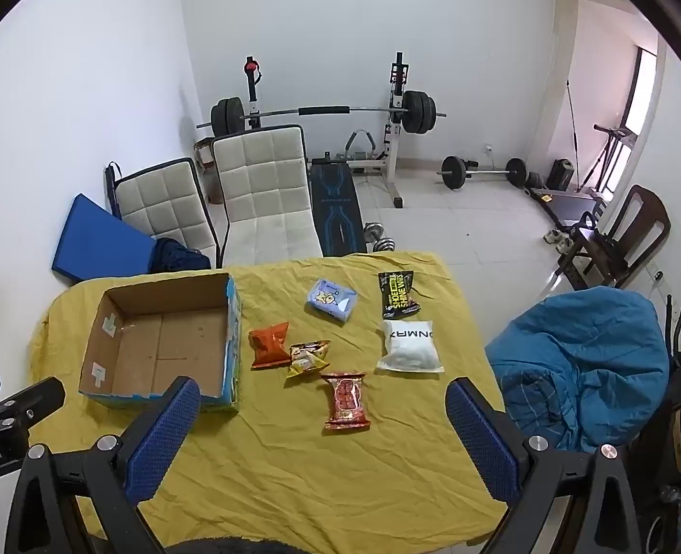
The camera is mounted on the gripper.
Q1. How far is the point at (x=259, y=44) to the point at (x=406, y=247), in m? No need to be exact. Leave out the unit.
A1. 1.74

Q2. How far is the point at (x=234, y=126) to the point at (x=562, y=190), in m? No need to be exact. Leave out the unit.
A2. 3.17

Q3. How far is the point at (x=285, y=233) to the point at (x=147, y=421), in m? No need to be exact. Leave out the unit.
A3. 1.21

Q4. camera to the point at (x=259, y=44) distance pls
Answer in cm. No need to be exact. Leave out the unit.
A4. 150

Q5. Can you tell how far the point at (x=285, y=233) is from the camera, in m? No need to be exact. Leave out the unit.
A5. 1.24

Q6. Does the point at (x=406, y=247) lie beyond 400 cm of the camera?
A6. no

